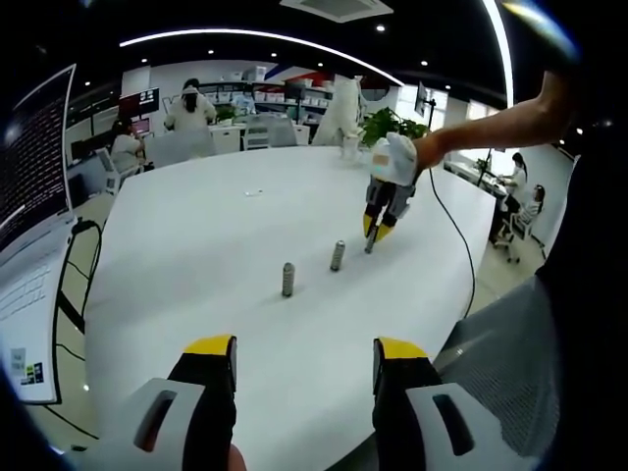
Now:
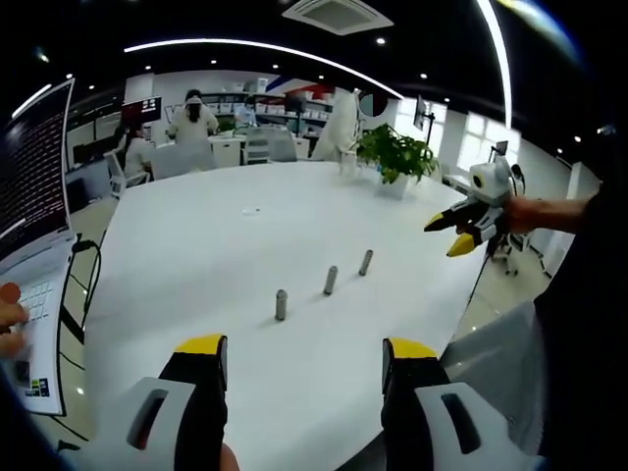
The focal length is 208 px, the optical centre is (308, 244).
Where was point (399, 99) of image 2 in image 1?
[400, 86]
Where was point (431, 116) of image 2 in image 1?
[432, 102]
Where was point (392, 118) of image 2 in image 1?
[392, 104]
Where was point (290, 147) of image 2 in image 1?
[291, 134]
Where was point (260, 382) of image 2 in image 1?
[266, 362]
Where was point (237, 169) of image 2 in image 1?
[238, 154]
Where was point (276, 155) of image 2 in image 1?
[276, 142]
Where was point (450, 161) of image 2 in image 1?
hidden
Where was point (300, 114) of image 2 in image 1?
[300, 101]
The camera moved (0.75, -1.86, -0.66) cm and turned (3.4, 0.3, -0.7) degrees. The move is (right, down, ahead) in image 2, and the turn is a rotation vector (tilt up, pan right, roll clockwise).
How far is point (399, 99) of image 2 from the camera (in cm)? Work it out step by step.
Match in image 1: (400, 86)
Lens distortion: too large to triangulate
Estimated depth ≈ 463.7 cm
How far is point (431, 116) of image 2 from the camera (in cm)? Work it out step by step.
Match in image 1: (432, 102)
Lens distortion: too large to triangulate
Estimated depth ≈ 164.3 cm
